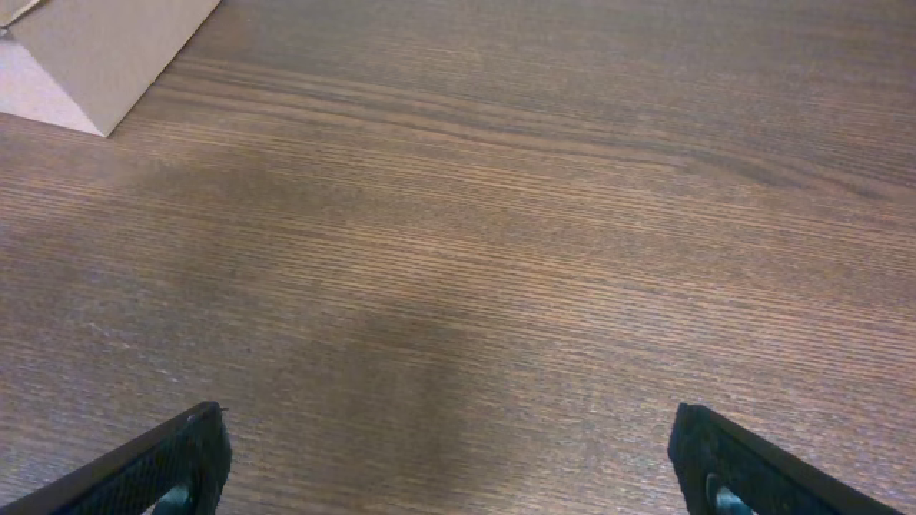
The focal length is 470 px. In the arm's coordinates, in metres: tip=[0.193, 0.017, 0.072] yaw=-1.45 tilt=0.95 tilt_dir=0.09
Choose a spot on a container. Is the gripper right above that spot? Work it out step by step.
Container: at (93, 52)
Going straight down, the gripper lands at: (445, 467)
Gap right in the picture ≈ -0.174 m
Gap up in the picture ≈ 0.177 m
Picture right, in the arm's axes = (cos(yaw), sin(yaw)) = (cos(-1.45), sin(-1.45)) = (0.121, -0.993)
Picture up, in the arm's axes = (-sin(yaw), cos(yaw)) = (0.993, 0.121)
Move = gap right · picture right + gap up · picture up = -0.174 · (0.121, -0.993) + 0.177 · (0.993, 0.121) = (0.155, 0.194) m
New position = tip + move = (0.193, 0.017) + (0.155, 0.194) = (0.348, 0.211) m
Length of the move = √(0.155² + 0.194²) = 0.248 m
Lined up (within 0.02 m)? 0.248 ≥ 0.02, so no
